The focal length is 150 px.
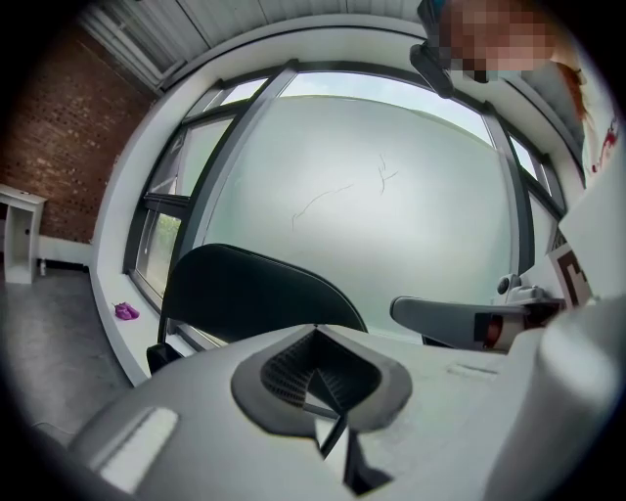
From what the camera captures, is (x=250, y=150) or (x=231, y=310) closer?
(x=231, y=310)

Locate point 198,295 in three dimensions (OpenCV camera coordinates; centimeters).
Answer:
(-22.5, 8.3, 23.6)

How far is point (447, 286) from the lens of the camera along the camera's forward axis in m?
0.46

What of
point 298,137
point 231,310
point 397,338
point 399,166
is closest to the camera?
point 231,310

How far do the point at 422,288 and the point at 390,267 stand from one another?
15.1 centimetres

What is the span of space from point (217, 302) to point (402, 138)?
92.9cm

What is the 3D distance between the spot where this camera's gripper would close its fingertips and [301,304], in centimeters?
10.3

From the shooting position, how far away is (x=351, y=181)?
22.17 inches

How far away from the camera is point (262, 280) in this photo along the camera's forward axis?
22.2 centimetres

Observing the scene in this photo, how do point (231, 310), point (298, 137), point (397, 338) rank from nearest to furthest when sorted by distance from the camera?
point (231, 310) < point (397, 338) < point (298, 137)

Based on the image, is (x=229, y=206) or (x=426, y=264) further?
(x=229, y=206)

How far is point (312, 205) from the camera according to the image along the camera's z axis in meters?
0.58

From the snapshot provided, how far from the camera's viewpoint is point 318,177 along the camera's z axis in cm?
59.1

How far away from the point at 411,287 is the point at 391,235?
0.686ft

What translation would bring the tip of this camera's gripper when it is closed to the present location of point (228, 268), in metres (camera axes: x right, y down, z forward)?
(-0.157, -0.025, 0.124)

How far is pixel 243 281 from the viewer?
0.745 feet

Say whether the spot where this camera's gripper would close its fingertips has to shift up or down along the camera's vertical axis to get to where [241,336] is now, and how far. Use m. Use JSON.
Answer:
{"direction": "down", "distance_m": 0.091}

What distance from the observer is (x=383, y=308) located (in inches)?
19.52

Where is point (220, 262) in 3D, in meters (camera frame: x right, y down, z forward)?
(-0.168, 0.019, 0.238)

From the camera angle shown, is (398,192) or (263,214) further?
(263,214)

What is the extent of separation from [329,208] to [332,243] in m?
0.14

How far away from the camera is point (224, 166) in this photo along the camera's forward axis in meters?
0.64

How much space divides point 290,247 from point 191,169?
1.07 metres

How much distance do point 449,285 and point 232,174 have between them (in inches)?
45.09

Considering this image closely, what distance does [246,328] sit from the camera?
0.22 metres

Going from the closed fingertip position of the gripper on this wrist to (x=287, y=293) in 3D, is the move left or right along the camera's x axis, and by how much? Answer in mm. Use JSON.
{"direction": "left", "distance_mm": 49}

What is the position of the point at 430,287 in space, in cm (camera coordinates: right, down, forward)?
(44.5, 13.5, 47.0)
